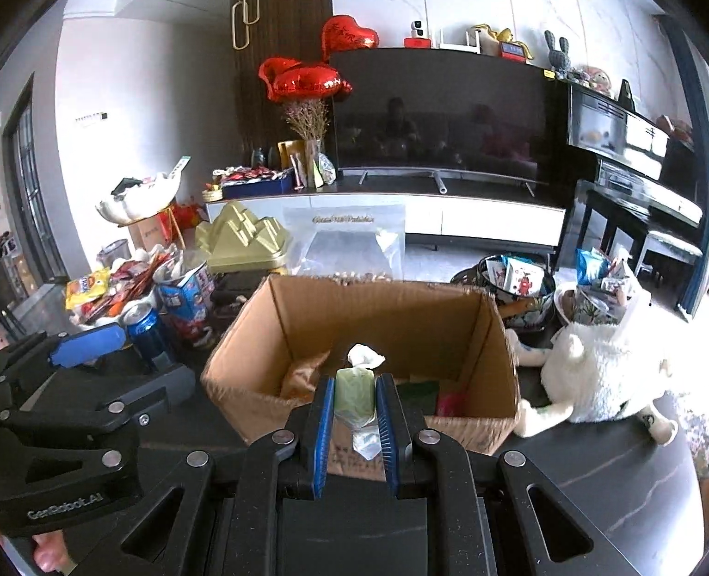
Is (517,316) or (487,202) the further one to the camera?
(487,202)

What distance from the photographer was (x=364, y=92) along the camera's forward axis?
1.260 m

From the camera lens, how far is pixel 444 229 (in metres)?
1.330

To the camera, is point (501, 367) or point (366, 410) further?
point (501, 367)

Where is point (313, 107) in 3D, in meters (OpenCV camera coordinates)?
(-0.214, -0.961, 1.285)

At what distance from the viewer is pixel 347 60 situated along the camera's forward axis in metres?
1.155

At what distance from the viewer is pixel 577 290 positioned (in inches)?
15.93

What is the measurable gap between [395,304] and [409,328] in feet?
0.116

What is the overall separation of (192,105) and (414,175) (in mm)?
2528

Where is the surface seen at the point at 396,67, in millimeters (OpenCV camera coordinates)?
(216, -1155, 1149)

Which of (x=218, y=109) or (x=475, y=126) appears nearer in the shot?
(x=475, y=126)

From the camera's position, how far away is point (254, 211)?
1.412 m

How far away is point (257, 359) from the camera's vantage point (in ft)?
0.918

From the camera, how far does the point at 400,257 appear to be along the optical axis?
1.581ft

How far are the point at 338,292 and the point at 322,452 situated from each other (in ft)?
0.768

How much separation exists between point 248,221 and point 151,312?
0.228 m

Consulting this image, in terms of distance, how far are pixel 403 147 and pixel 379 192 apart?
374mm

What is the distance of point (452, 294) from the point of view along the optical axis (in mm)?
274

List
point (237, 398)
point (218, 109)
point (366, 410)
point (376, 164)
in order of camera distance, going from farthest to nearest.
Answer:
1. point (218, 109)
2. point (376, 164)
3. point (237, 398)
4. point (366, 410)

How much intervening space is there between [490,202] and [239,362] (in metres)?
1.308

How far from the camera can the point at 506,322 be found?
0.408m

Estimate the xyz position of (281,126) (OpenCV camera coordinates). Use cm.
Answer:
(-43.1, -97.5, 147.2)

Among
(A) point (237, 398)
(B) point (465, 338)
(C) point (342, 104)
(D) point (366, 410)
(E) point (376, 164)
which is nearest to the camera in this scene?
(D) point (366, 410)
